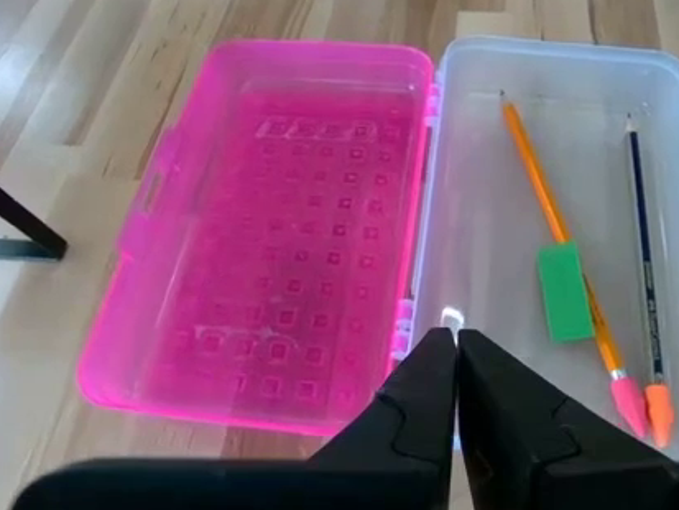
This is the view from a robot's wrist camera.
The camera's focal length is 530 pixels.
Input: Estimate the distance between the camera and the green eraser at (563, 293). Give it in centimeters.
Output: The camera is 23.8 cm from the green eraser at (563, 293).
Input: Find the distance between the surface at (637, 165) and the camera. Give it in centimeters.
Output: Looks like 27.2 cm.
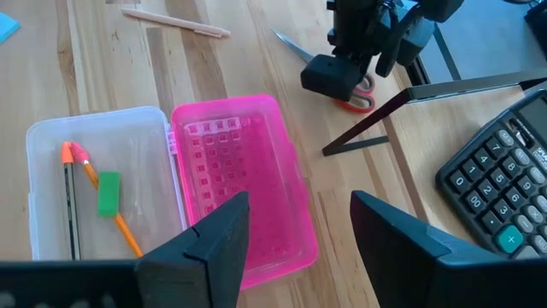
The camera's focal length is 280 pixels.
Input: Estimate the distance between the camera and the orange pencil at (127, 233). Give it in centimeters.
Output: The camera is 29.7 cm from the orange pencil at (127, 233).
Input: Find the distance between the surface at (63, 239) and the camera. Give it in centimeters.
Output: Looks like 28.6 cm.
